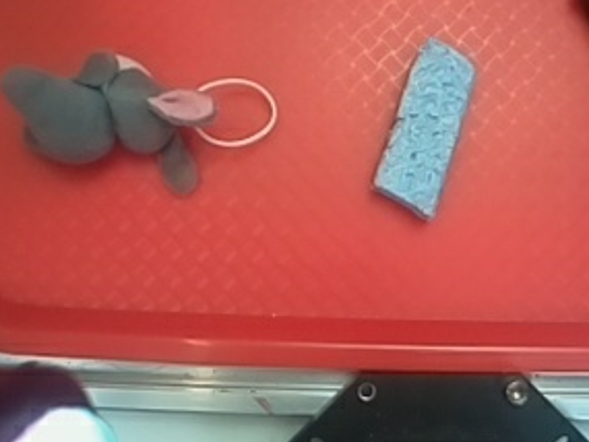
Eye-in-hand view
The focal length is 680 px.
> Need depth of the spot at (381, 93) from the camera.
About 28.9 cm.
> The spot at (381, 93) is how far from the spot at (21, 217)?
About 16.6 cm.
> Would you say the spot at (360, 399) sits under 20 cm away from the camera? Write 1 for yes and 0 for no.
0
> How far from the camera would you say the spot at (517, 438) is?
About 26.3 cm.
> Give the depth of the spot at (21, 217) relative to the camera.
About 31.1 cm.
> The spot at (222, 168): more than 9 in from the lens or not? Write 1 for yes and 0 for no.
1
